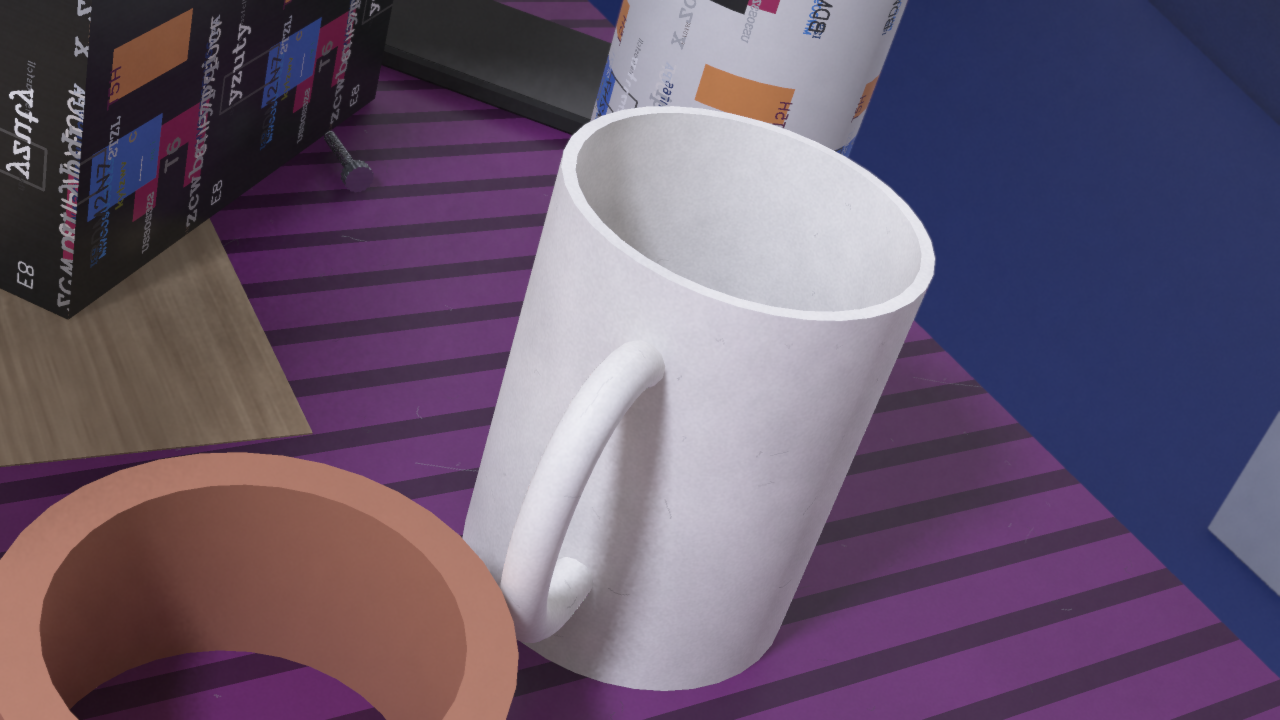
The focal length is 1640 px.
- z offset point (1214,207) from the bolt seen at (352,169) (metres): 2.31
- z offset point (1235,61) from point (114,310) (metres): 2.91
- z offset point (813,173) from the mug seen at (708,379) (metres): 0.06
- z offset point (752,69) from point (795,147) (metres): 0.09
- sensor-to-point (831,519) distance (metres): 0.45
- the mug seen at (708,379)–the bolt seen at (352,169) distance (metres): 0.22
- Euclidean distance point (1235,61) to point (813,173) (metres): 3.24
